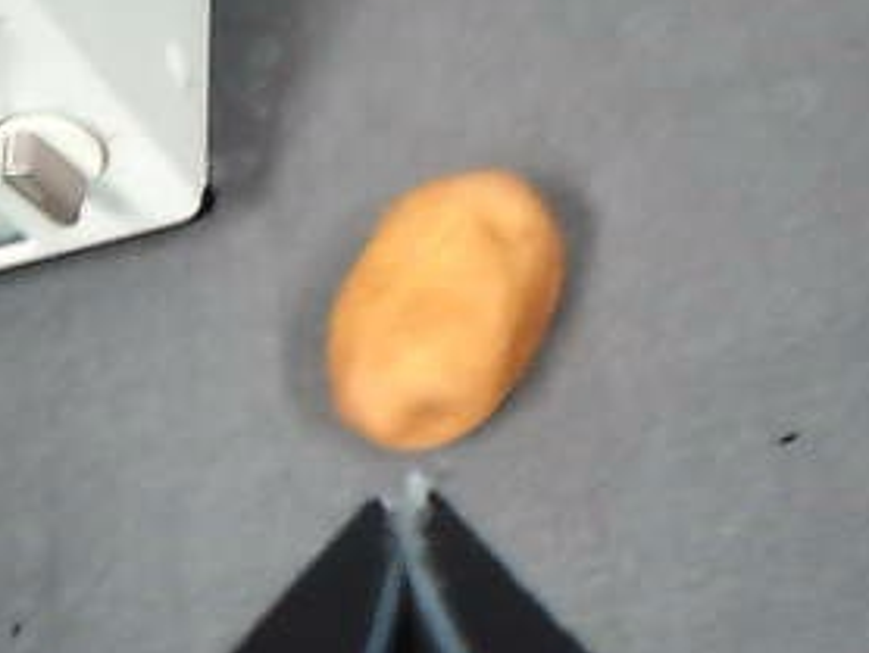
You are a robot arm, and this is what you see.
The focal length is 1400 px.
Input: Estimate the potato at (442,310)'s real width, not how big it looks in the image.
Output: roughly 2.4 inches
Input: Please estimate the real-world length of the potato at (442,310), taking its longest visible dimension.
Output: roughly 3.6 inches
